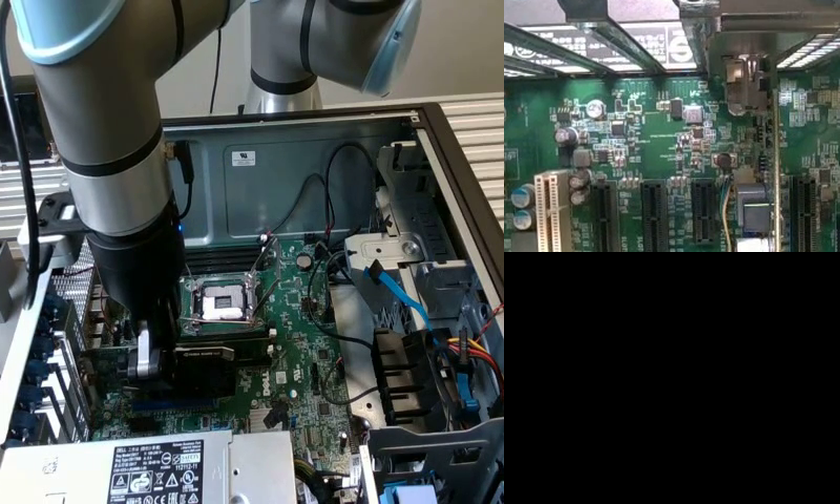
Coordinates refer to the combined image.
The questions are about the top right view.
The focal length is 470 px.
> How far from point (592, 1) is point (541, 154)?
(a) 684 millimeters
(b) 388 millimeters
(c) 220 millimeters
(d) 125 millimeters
(d)
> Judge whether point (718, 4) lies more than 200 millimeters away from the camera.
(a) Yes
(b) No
(b)
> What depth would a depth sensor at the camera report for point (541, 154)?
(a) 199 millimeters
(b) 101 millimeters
(a)
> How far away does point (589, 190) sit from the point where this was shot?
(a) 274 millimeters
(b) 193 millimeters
(b)
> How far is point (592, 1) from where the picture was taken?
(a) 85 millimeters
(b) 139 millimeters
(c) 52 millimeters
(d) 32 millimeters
(a)
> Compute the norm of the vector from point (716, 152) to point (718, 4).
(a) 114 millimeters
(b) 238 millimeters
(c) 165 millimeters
(a)
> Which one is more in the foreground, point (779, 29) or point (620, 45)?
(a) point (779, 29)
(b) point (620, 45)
(a)
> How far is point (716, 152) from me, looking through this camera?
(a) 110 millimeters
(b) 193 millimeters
(b)
